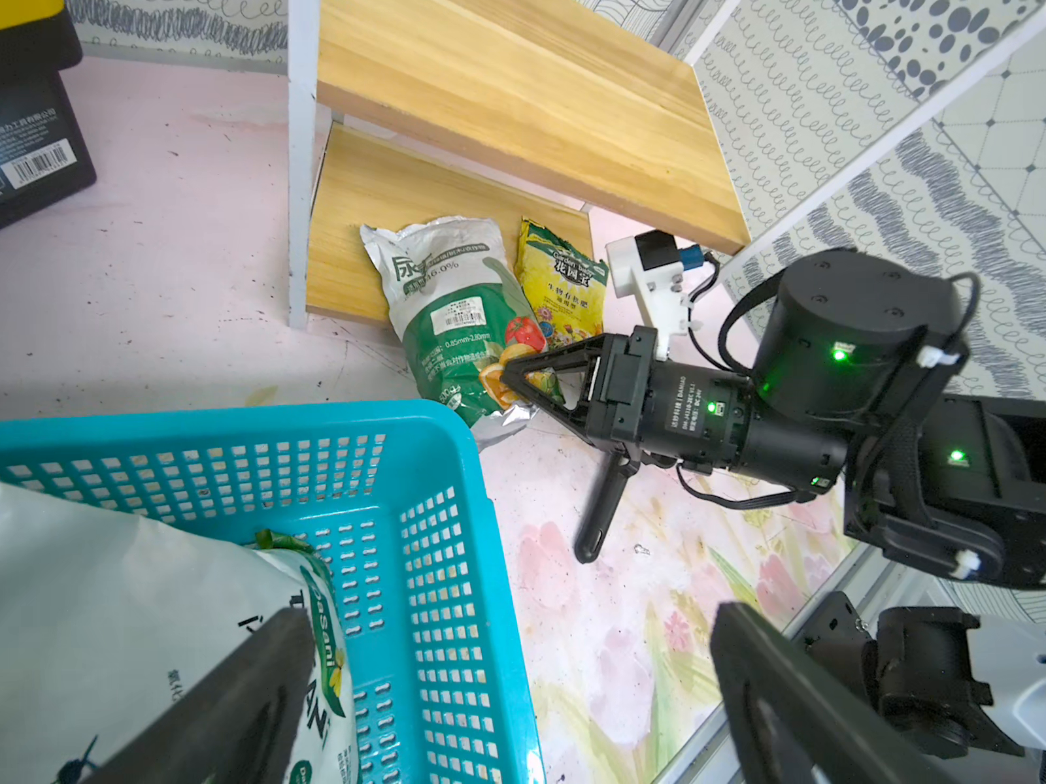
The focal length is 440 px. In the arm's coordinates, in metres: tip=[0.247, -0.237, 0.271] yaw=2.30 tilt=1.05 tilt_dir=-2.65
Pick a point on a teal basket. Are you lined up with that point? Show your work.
Teal basket: pixel (361, 477)
Spot straight below the gripper: (370, 650)
Error right in the picture ≈ -0.027 m
Error up in the picture ≈ 0.095 m
Picture right, in the arm's axes = (cos(yaw), sin(yaw)) = (cos(2.30), sin(2.30)) = (-0.666, 0.746)
Picture up, in the arm's axes = (-sin(yaw), cos(yaw)) = (-0.746, -0.666)
Move = error right * picture right + error up * picture up = -0.027 * (-0.666, 0.746) + 0.095 * (-0.746, -0.666) = (-0.053, -0.083) m
Goal = tip + move = (0.247, -0.237) + (-0.053, -0.083) = (0.194, -0.320) m
Length of the move = sqrt((-0.053)^2 + (-0.083)^2) = 0.098 m
Lined up (within 0.02 m)? 0.098 >= 0.02, so no
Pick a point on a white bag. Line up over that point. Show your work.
White bag: pixel (70, 611)
Spot straight below the gripper: (370, 650)
Error right in the picture ≈ -0.107 m
Error up in the picture ≈ 0.006 m
Picture right, in the arm's axes = (cos(yaw), sin(yaw)) = (cos(2.30), sin(2.30)) = (-0.666, 0.746)
Picture up, in the arm's axes = (-sin(yaw), cos(yaw)) = (-0.746, -0.666)
Move = error right * picture right + error up * picture up = -0.107 * (-0.666, 0.746) + 0.006 * (-0.746, -0.666) = (0.067, -0.084) m
Goal = tip + move = (0.247, -0.237) + (0.067, -0.084) = (0.314, -0.321) m
Length of the move = sqrt(0.067^2 + (-0.084)^2) = 0.107 m
Lined up before moving (within 0.02 m)? 0.107 >= 0.02, so no
